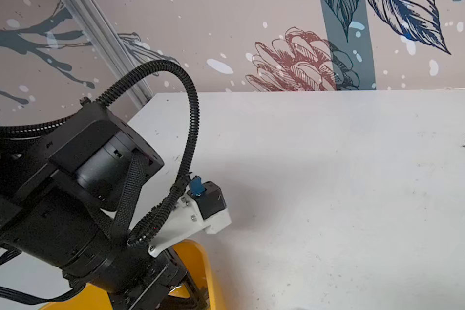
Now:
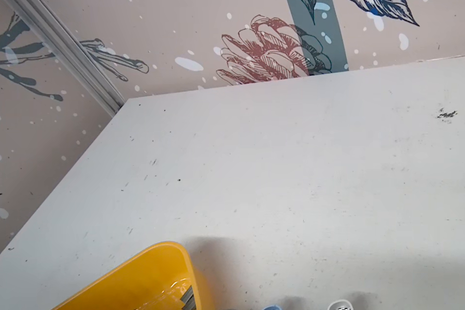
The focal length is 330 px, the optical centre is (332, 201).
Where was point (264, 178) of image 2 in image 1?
[285, 187]
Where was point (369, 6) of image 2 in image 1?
[404, 30]
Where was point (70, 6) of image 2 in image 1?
[113, 0]
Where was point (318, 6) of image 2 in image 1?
[353, 24]
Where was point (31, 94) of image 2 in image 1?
[66, 79]
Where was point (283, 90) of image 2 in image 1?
[310, 102]
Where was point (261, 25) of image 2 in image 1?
[295, 37]
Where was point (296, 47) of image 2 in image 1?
[327, 61]
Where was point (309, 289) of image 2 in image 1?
[322, 304]
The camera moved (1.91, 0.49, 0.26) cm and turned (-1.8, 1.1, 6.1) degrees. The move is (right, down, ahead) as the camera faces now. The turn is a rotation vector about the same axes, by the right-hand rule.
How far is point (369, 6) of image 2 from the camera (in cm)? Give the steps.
Match in image 1: (404, 30)
Lens distortion: small, but non-square pixels can throw off triangulation
Depth: about 57.6 cm
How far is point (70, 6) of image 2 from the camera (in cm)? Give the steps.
Match in image 1: (113, 0)
Lens distortion: small, but non-square pixels can throw off triangulation
Depth: about 69.6 cm
